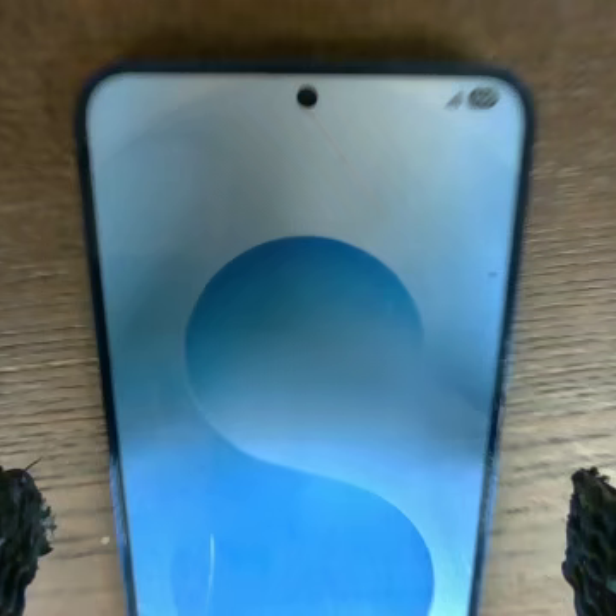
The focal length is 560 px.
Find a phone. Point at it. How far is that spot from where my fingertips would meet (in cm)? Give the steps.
Where the fingertips would meet: at (310, 505), depth ≈ 9.5 cm
Phone: at (305, 189), depth ≈ 9.7 cm
Ahead = object depth - fingertip depth = 9.7 - 9.5 = 0.2 cm
Right of the fingertips ≈ -0.1 cm
Down from the fingertips ≈ -5.5 cm
Straight-line distance = sqrt(ahead^2 + right^2 + down^2) = sqrt(0.2^2 + (-0.1)^2 + (-5.5)^2) = 5.5 cm
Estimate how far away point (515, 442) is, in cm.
12.0
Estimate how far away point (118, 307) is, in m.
0.103
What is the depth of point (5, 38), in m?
0.094
